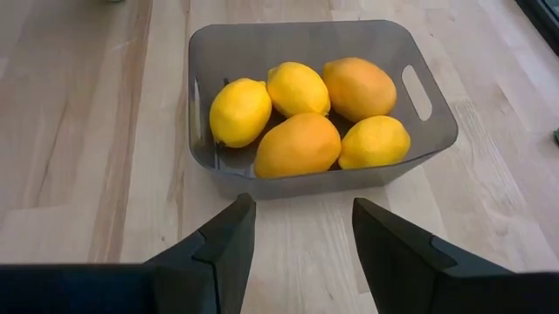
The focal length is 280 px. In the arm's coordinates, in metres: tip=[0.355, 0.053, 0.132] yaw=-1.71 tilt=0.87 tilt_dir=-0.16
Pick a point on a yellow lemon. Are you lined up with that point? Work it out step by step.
Yellow lemon: pixel (241, 105)
Spot straight below the gripper: (290, 263)
Gap right in the image ≈ -0.042 m
Gap up in the image ≈ 0.119 m
Image right, in the arm's axes = (cos(yaw), sin(yaw)) = (cos(-1.71), sin(-1.71)) = (-0.139, -0.990)
Image up, in the arm's axes = (-sin(yaw), cos(yaw)) = (0.990, -0.139)
Move = gap right × image right + gap up × image up = -0.042 × (-0.139, -0.990) + 0.119 × (0.990, -0.139) = (0.124, 0.025) m
New position = tip + move = (0.355, 0.053) + (0.124, 0.025) = (0.479, 0.078) m
Length of the move = √(0.124² + 0.025²) = 0.126 m
Lined up (within 0.02 m)? 0.126 ≥ 0.02, so no
